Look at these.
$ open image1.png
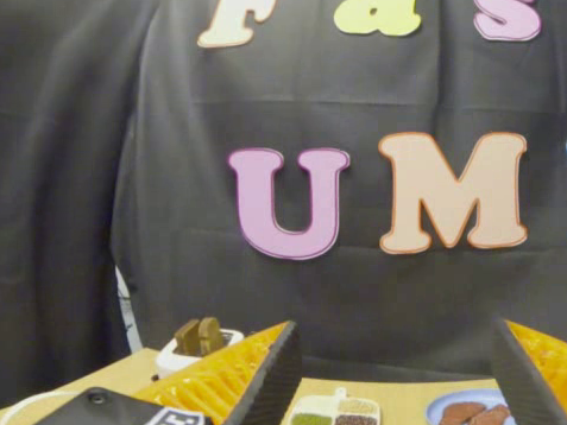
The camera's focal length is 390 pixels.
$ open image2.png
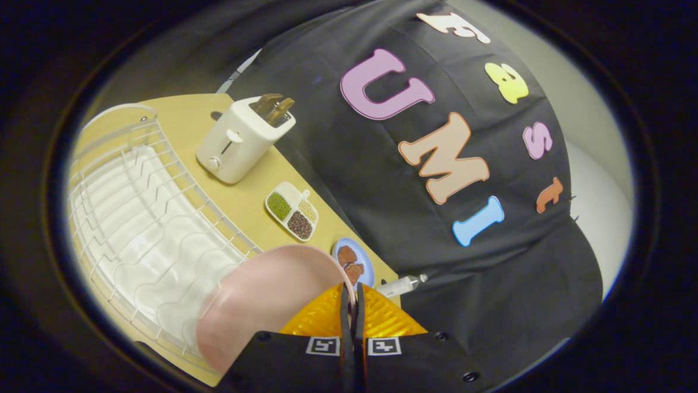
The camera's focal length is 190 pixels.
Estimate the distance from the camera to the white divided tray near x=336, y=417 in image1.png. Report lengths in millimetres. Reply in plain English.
Its depth is about 632 millimeters.
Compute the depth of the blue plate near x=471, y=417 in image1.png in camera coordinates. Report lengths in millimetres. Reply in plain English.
Estimated at 553 millimeters.
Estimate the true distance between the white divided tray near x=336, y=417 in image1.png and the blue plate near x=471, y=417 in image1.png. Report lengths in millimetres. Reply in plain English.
roughly 243 millimeters
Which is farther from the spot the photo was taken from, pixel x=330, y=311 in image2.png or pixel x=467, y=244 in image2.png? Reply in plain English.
Farther: pixel x=467, y=244 in image2.png
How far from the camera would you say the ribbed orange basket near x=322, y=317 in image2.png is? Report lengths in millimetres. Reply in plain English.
Roughly 86 millimeters from the viewpoint.
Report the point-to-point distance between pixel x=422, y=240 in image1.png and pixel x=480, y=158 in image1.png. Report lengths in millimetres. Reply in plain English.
That's roughly 271 millimeters.
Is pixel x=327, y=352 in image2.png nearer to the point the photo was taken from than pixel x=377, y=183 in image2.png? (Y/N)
Y
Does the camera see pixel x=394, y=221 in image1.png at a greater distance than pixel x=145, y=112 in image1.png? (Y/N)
N
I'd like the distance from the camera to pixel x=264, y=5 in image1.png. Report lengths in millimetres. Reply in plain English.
The depth is 1049 millimeters.
